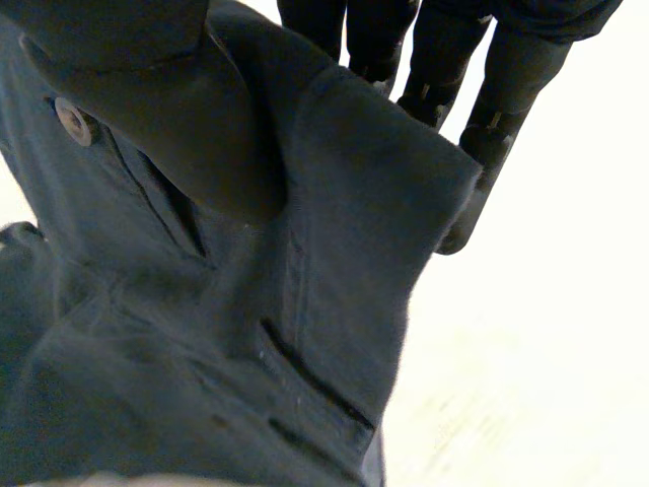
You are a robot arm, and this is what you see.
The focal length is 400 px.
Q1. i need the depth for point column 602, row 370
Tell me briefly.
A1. Depth: 529 mm.

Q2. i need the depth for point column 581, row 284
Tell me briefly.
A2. Depth: 583 mm.

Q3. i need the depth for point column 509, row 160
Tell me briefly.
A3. Depth: 681 mm.

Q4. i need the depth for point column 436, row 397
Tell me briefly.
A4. Depth: 515 mm.

